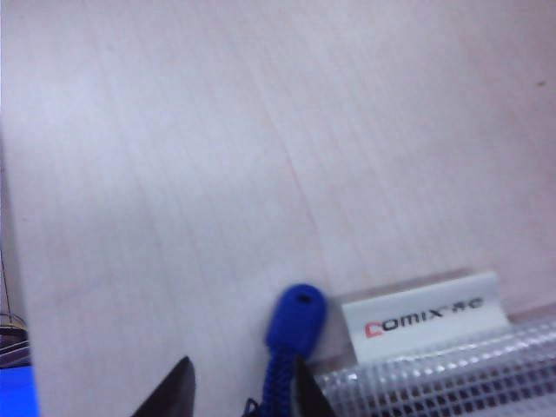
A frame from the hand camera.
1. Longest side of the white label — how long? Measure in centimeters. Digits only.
4.3
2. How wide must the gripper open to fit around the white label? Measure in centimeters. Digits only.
1.7
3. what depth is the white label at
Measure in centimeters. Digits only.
11.4
